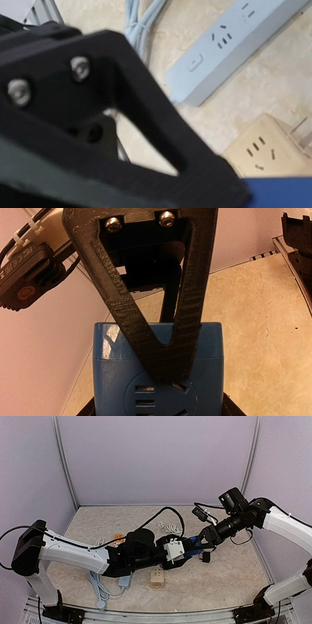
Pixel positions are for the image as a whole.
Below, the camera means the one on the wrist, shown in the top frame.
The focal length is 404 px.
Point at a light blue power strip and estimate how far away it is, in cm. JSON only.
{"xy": [240, 27], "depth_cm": 35.9}
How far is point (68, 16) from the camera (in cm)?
61.8
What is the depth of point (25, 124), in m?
0.09
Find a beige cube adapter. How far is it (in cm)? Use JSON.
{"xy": [272, 146], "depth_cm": 28.3}
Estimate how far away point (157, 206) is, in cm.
8.7
